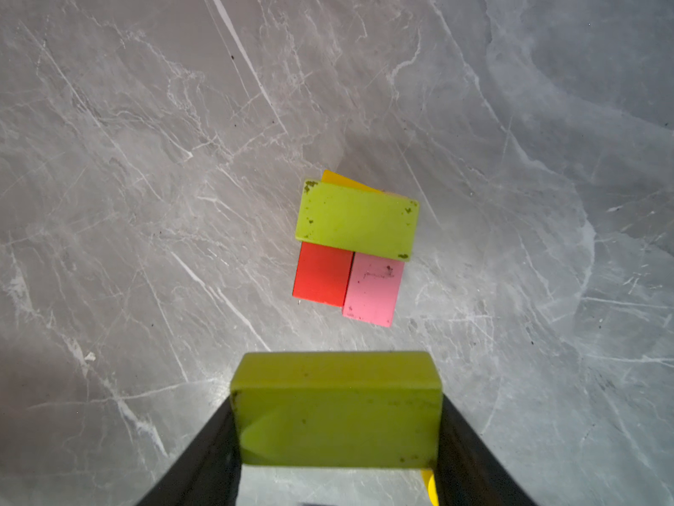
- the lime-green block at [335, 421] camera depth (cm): 8.2
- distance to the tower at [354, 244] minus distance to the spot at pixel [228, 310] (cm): -6.2
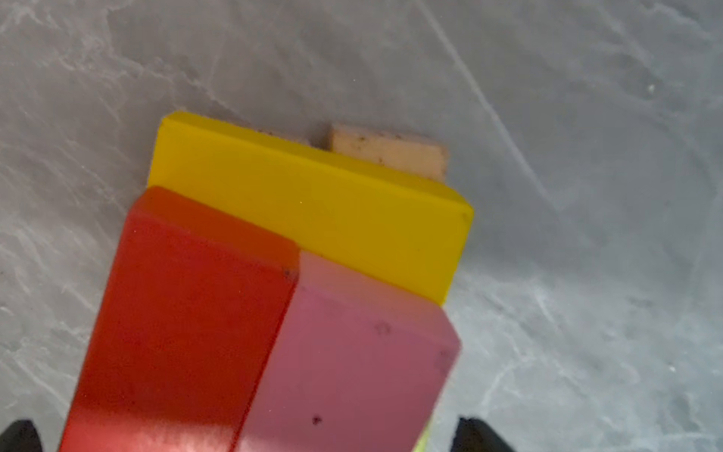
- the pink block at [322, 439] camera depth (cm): 9.3
